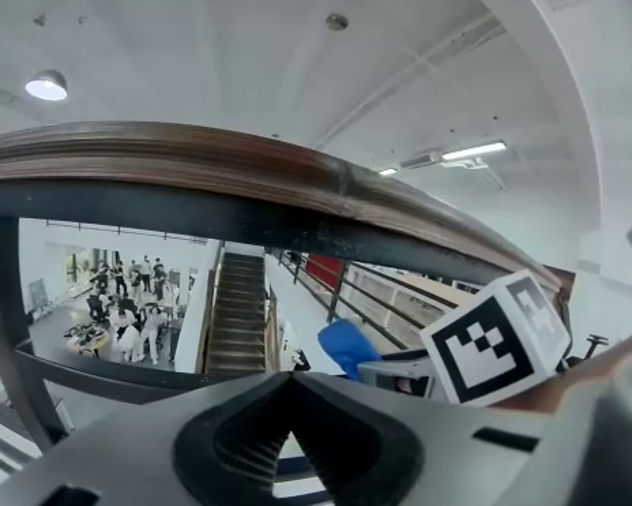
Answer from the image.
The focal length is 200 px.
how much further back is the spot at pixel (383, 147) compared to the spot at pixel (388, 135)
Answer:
0.63 m
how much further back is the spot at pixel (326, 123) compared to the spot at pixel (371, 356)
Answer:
4.28 m
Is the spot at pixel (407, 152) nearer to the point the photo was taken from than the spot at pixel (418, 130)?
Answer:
no
